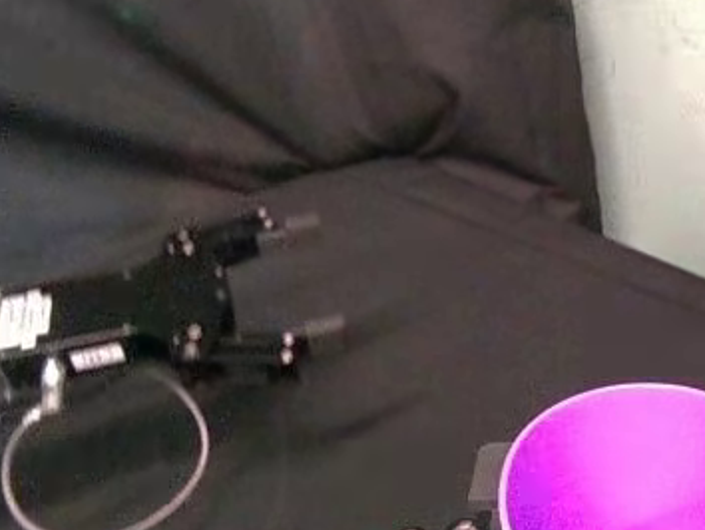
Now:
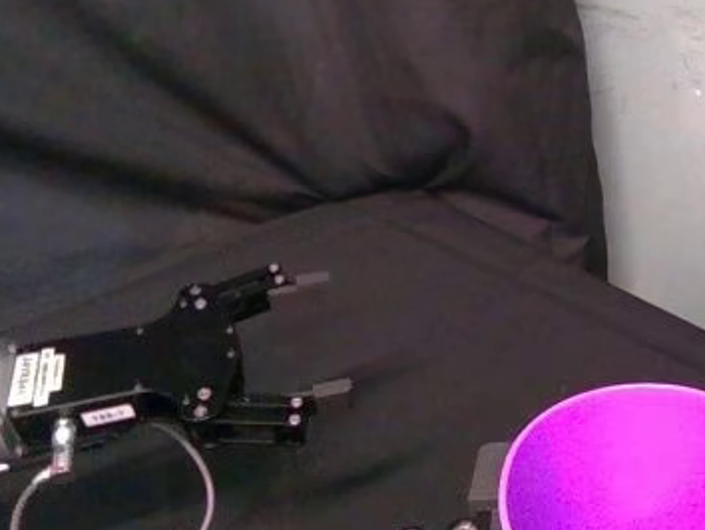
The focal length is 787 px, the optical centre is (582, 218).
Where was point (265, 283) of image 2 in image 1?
[254, 228]
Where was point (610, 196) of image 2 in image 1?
[602, 162]
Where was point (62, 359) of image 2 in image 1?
[49, 302]
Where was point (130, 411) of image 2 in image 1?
[120, 353]
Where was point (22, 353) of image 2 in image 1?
[8, 296]
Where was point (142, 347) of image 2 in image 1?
[129, 289]
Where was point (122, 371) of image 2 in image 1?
[110, 313]
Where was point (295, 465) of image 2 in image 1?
[291, 414]
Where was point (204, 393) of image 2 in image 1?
[194, 331]
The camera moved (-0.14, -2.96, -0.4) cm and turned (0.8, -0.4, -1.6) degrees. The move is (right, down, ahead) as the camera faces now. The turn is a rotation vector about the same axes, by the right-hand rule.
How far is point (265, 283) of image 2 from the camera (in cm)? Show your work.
Same point in image 1: (254, 228)
Lens distortion: small
With the camera's turn undone = (254, 228) rotated by (-0.8, 0.4, 1.6) degrees = (260, 230)
Disparity in y = 230 - 283 = -53 px
Pixels from centre = 230 - 218 = 12 px
Depth = (focal length * move down - pixels from centre * move ahead) / disparity = (787 * (-2.96) - 12 * (-0.4)) / (-53) = (-2329.52 - (-4.8)) / (-53) = -2324.72 / (-53) = 43.9 cm
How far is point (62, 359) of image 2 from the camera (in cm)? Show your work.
Same point in image 1: (49, 302)
Lens distortion: small
With the camera's turn undone = (49, 302) rotated by (-0.8, 0.4, 1.6) degrees = (54, 298)
Disparity in y = 298 - 359 = -61 px
Pixels from centre = 298 - 218 = 80 px
Depth = (focal length * move down - pixels from centre * move ahead) / disparity = (787 * (-2.96) - 80 * (-0.4)) / (-61) = (-2329.52 - (-32)) / (-61) = -2297.52 / (-61) = 37.7 cm
